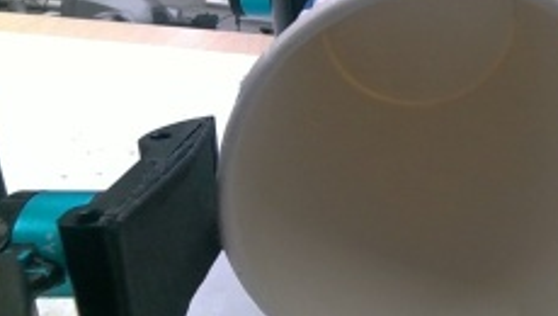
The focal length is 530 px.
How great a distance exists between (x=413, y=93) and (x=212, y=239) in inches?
2.66

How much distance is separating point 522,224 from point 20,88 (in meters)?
0.427

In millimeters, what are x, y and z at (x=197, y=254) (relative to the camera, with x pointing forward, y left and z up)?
(90, 13, -16)

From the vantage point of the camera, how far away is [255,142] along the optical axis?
94mm

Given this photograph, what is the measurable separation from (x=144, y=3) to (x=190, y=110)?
1.811m

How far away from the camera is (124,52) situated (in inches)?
20.41

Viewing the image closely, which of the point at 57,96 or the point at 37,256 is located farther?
the point at 57,96

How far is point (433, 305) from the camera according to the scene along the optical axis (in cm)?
10.4

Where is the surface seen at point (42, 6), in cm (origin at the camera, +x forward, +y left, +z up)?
(269.2, 109.7, 72.1)

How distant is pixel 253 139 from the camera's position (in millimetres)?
93

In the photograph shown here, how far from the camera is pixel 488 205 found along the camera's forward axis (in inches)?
4.36

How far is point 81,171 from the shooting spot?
345 mm

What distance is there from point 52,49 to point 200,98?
17.2cm

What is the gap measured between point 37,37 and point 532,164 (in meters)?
0.537

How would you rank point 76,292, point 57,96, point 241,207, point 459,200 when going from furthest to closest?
point 57,96 → point 459,200 → point 241,207 → point 76,292

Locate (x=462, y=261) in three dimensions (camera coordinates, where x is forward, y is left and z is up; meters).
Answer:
(0.108, -0.039, -0.022)

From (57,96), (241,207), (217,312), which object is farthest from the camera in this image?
(57,96)

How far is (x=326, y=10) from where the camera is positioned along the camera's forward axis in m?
0.074

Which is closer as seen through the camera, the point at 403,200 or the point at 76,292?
the point at 76,292

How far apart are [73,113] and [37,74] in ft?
0.278

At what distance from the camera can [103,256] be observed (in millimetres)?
71

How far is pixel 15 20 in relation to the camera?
0.603 m

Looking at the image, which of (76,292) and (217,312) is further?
(217,312)
